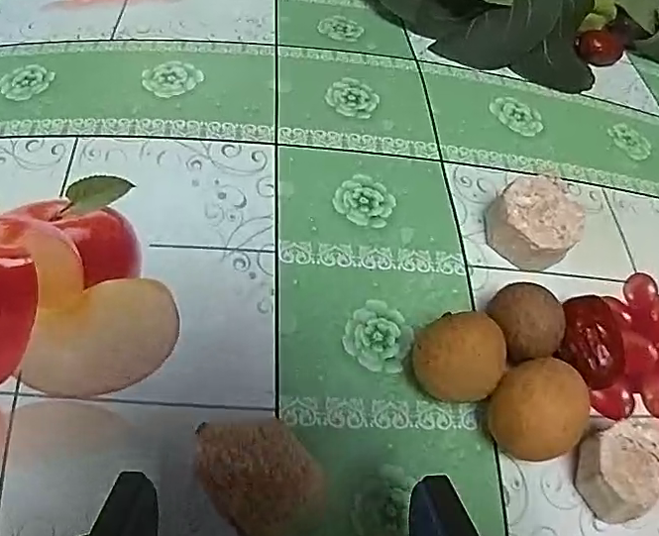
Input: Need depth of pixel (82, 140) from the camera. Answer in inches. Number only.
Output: 8
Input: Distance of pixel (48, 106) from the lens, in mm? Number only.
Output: 202
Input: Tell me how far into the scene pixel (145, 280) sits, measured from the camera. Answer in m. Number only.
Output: 0.16
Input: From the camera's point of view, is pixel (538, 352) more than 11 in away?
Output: Nope
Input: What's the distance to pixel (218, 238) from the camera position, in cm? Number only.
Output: 18
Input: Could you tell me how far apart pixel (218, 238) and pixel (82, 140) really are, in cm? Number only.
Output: 6
